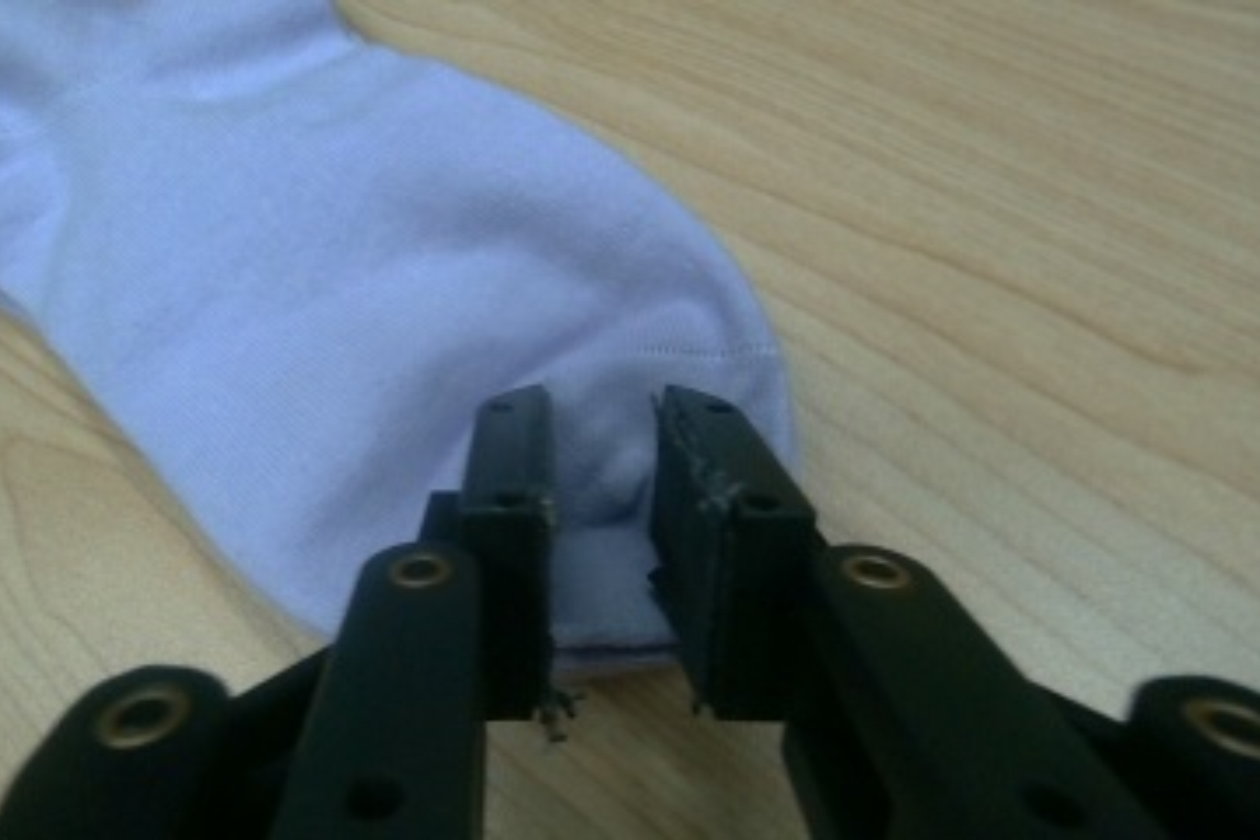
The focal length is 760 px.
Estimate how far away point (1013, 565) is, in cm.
10.8
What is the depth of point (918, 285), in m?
0.13
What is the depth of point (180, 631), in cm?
11.5
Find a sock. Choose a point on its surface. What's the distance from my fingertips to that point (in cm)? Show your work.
Where the fingertips would meet: at (587, 463), depth: about 11.2 cm
Sock: at (313, 264), depth: about 11.2 cm
Forward = object depth - fingertip depth = 11.2 - 11.2 = 0.0 cm
Right of the fingertips: about -4.0 cm
Down from the fingertips: about -2.9 cm
Distance = sqrt(forward^2 + right^2 + down^2) = sqrt(0.0^2 + (-4.0)^2 + (-2.9)^2) = 4.9 cm
